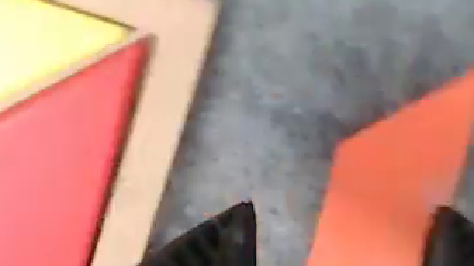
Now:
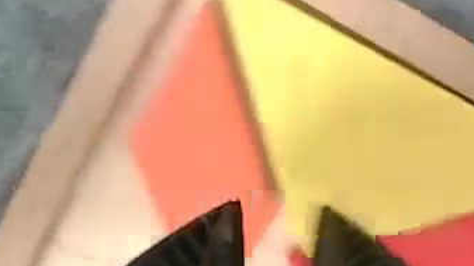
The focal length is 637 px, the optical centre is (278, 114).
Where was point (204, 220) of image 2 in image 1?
on the gripper
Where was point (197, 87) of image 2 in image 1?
out of view
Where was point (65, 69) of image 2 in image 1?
out of view
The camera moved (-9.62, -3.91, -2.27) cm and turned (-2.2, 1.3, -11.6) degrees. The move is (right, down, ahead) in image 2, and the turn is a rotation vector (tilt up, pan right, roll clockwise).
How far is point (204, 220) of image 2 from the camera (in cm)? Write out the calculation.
In image 1: it moves with the camera, so can't triangulate
Depth ≈ 11.6 cm
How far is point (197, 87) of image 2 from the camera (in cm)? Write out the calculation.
In image 1: out of view, so can't triangulate
Depth ≈ 14.2 cm
